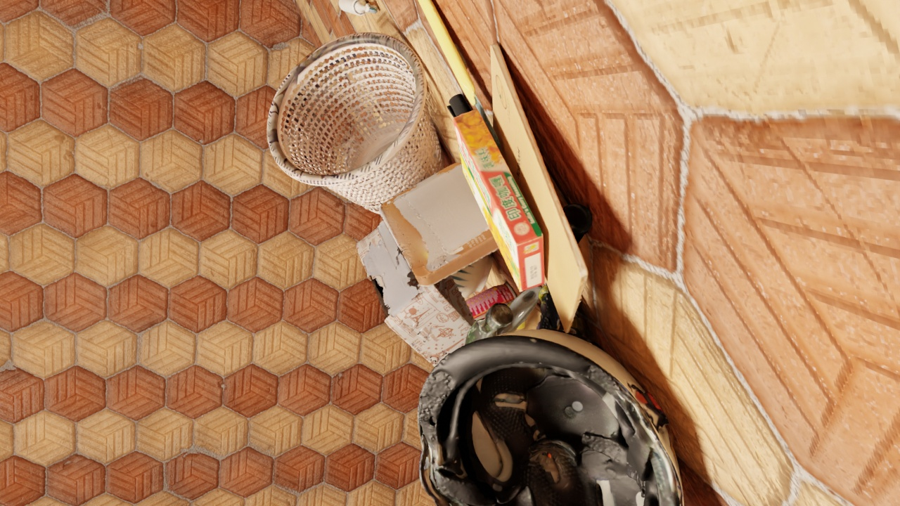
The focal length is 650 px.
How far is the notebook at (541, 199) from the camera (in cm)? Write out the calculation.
Edges: (492, 46), (577, 310)
Real size ≈ 23.1 cm
Size in pixels = √((577 − 492)² + (310 − 46)²) = 277 px
Distance = focal length × real size / size in pixels = 650 × 23.1 / 277 = 54.2 cm
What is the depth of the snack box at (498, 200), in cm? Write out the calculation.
Edges: (457, 115), (542, 284)
Real size ≈ 17.1 cm
Size in pixels = √((542 − 457)² + (284 − 115)²) = 189 px
Distance = focal length × real size / size in pixels = 650 × 17.1 / 189 = 58.8 cm
